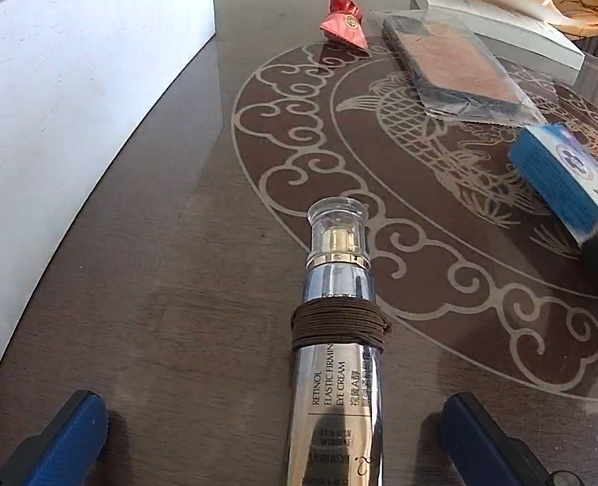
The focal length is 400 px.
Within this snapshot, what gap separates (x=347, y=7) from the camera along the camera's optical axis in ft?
1.028

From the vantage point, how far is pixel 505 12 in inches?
15.14

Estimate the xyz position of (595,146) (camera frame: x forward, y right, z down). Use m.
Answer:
(0.237, 0.227, -0.080)

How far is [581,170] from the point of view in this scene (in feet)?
0.465

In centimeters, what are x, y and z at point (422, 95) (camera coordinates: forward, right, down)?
(23.8, 8.0, -9.7)

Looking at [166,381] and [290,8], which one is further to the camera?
[290,8]

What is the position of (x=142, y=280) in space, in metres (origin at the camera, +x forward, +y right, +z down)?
(0.142, -0.059, 0.013)

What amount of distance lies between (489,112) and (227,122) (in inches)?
6.58

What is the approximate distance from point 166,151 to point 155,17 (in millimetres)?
92

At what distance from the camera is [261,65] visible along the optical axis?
26.1cm

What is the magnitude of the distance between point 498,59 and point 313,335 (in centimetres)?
35.5

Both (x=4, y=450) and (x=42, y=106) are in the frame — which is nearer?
(x=4, y=450)

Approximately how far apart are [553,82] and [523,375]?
32.4cm

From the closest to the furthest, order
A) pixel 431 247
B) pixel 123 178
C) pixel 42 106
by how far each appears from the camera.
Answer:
pixel 42 106 < pixel 431 247 < pixel 123 178

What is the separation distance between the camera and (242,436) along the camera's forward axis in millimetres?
107

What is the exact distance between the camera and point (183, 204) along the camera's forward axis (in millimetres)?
168

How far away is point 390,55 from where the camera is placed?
0.288 m

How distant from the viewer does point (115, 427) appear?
0.105 meters

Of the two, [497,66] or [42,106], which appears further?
[497,66]

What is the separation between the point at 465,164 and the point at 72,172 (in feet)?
0.630

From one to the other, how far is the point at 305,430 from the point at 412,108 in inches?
8.07

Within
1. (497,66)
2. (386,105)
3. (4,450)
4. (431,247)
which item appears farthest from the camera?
(497,66)

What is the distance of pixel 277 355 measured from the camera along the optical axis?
0.126 m
